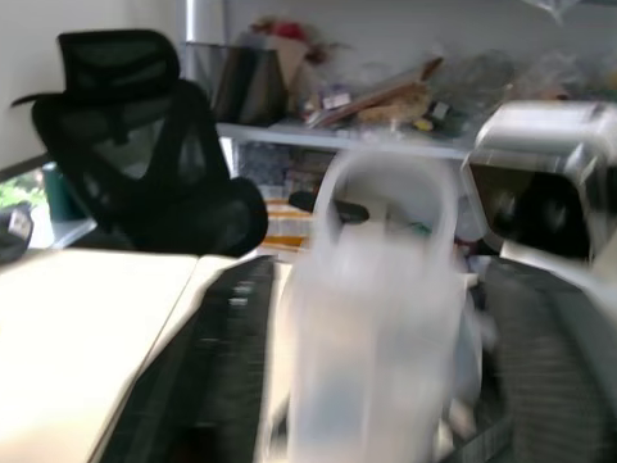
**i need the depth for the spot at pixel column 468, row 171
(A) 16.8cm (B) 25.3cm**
A

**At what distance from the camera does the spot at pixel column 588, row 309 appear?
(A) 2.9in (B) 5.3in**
A

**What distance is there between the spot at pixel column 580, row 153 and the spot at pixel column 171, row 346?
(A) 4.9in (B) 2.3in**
A

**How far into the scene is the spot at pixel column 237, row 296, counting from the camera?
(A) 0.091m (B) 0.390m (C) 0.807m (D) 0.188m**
A

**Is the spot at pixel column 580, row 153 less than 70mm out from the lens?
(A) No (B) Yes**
A

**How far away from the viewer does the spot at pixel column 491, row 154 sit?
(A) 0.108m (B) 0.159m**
B

